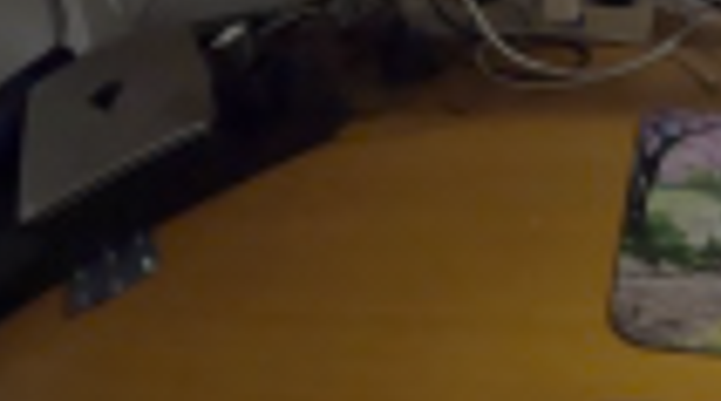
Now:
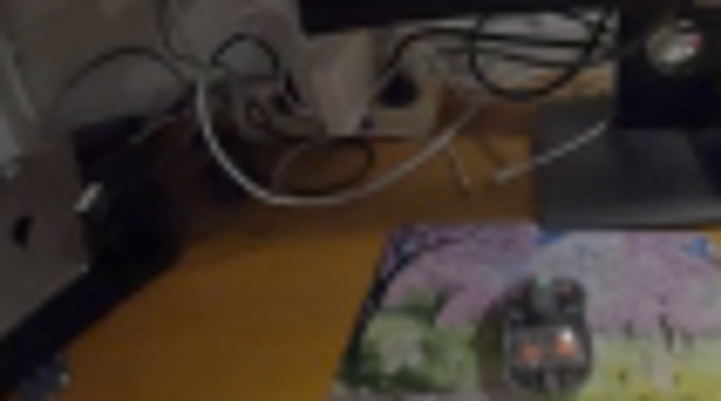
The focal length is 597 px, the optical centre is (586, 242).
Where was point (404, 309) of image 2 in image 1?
[689, 185]
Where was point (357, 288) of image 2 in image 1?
[619, 164]
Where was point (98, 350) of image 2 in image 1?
[211, 229]
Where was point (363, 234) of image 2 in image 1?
[605, 117]
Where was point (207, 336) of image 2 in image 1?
[400, 209]
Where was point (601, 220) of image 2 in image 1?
out of view
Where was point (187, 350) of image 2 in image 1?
[367, 224]
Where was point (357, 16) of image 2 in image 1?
out of view
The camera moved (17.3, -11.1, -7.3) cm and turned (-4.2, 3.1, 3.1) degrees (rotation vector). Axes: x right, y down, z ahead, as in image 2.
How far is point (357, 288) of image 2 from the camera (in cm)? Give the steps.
In image 1: (619, 164)
Lens distortion: too large to triangulate
Estimated depth: about 43.6 cm
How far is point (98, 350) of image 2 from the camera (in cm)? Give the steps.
In image 1: (211, 229)
Lens distortion: too large to triangulate
Estimated depth: about 37.7 cm
